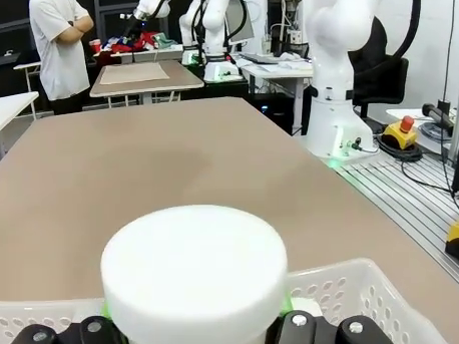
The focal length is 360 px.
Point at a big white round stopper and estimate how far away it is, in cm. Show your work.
Position in the image: (194, 274)
Edges: (102, 280), (285, 280)
Span in the image = 285 - 102 = 183 px
Physical span ≈ 5.2 cm
Distance from the camera = focal length * physical span / span in the image = 360 * 5.2 / 183 = 10.2 cm
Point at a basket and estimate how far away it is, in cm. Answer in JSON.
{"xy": [348, 289], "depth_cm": 23.0}
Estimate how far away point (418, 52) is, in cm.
271.2
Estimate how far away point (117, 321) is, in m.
0.094
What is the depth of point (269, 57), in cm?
253.7
